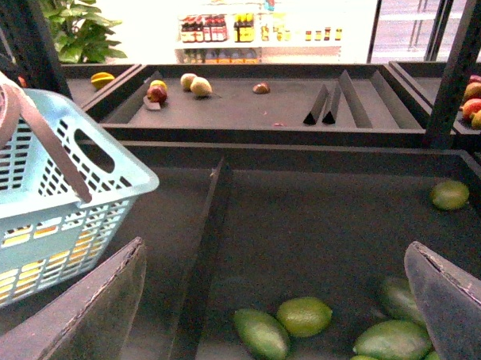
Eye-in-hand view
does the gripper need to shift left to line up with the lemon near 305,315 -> No.
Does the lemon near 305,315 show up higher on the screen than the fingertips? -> No.
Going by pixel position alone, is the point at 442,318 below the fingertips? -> Yes.
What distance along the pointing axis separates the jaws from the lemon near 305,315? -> It's 9.1 inches.
